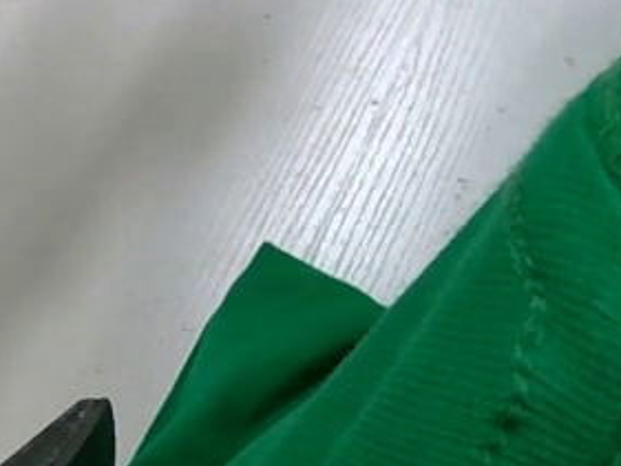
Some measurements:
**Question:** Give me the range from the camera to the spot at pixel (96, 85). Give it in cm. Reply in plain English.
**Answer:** Maybe 39.9 cm.

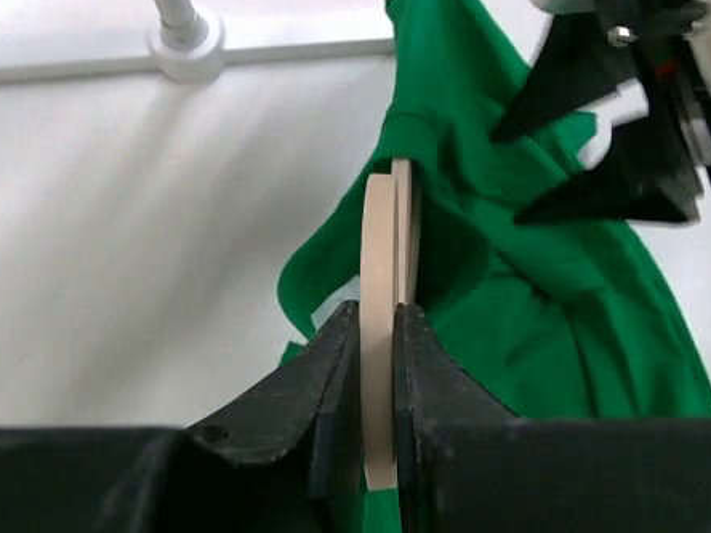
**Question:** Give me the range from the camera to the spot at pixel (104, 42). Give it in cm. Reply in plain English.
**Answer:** Maybe 49.3 cm.

